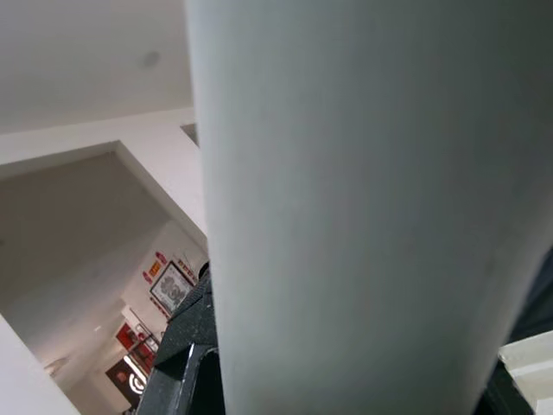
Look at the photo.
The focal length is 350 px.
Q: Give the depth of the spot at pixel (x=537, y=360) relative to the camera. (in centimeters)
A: Around 39.5 cm
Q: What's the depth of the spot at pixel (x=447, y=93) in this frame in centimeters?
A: Around 3.6 cm
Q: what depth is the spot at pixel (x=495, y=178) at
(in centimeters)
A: Around 4.1 cm
